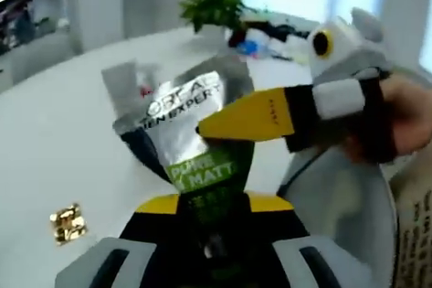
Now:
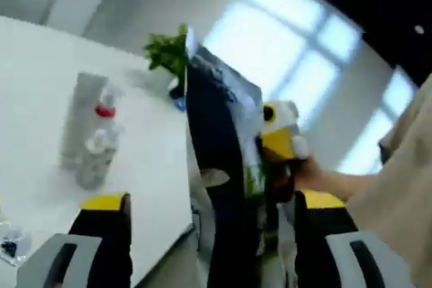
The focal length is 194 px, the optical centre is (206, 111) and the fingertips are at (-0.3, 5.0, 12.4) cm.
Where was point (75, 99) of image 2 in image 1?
[112, 97]
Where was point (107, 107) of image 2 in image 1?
[151, 86]
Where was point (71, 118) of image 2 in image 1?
[117, 116]
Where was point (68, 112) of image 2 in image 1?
[114, 112]
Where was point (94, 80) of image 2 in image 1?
[121, 71]
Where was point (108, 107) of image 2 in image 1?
[152, 86]
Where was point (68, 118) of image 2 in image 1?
[116, 118]
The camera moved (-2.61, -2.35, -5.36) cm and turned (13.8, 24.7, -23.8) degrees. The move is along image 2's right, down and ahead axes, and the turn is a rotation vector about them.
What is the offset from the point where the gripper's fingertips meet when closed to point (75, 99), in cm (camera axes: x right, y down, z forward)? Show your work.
Match in image 1: (112, 97)
Lens distortion: too large to triangulate
Depth: about 23.5 cm
Right of the camera: about -19.0 cm
Down from the camera: about -1.8 cm
From the fingertips = (right, down, depth) - fingertips = (-19.0, -1.8, 23.5) - (-0.3, 5.0, 12.4) = (-18.7, -6.8, 11.1) cm
Is that point where the fingertips would close? no
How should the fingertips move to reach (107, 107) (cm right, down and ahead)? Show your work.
Match in image 1: (151, 86)
Lens distortion: too large to triangulate
Depth: about 30.5 cm
Right of the camera: about -17.1 cm
Down from the camera: about -0.7 cm
From the fingertips = (right, down, depth) - fingertips = (-17.1, -0.7, 30.5) - (-0.3, 5.0, 12.4) = (-16.8, -5.7, 18.1) cm
Is that point where the fingertips would close? no
